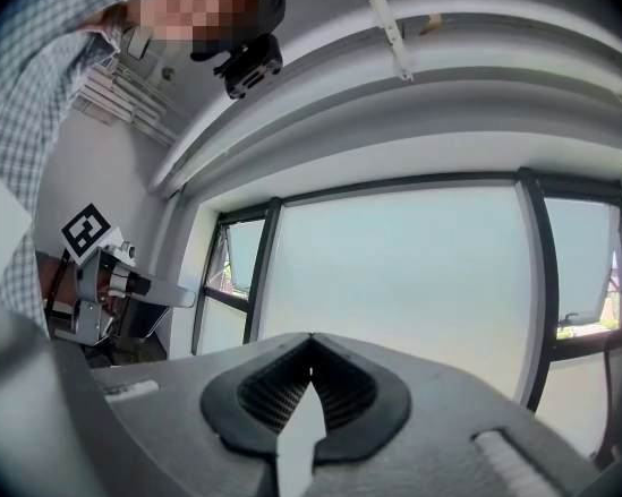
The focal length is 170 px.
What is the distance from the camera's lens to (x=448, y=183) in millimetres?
742

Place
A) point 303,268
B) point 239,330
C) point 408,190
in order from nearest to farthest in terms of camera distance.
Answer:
point 408,190
point 303,268
point 239,330

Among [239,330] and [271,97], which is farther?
[239,330]

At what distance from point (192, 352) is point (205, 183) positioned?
6.189ft

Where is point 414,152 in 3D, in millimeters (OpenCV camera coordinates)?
(483, -452, 667)

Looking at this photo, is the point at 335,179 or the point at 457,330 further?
the point at 335,179

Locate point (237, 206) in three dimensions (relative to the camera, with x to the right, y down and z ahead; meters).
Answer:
(-0.739, -0.420, 1.617)

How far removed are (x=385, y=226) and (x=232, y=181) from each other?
123.9 centimetres

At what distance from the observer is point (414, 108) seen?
615 millimetres

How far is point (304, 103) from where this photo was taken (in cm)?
70.5

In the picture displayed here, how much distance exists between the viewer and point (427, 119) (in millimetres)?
568

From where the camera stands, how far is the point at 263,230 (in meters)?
1.322

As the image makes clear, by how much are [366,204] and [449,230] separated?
19.53 inches

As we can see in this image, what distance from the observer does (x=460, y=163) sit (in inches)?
24.88

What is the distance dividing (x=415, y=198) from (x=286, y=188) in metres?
0.854

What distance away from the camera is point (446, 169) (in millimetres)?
701

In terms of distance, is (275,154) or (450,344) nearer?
(450,344)

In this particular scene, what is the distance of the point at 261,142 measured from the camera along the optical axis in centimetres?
106.3

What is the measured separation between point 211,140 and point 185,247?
1.095 metres

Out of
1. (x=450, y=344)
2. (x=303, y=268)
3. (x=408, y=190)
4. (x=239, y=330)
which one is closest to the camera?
(x=450, y=344)

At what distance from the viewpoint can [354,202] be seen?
1.068m

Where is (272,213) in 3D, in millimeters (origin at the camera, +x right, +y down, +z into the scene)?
(-304, -277, 1318)

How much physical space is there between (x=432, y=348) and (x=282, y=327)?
88.5cm
